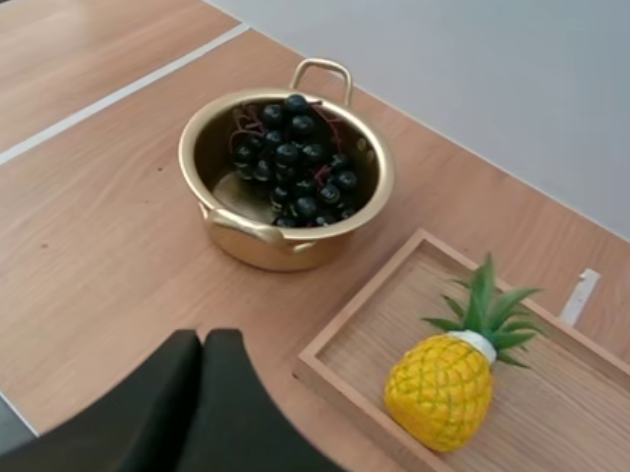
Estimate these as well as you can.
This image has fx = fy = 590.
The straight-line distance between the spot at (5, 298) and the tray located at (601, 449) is forty-two centimetres.
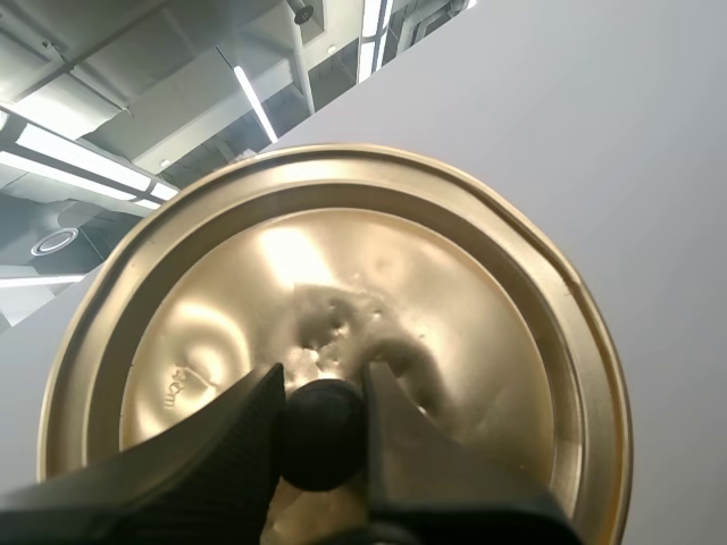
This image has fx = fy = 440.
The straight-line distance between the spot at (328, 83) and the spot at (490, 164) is two hundred sixteen centimetres.
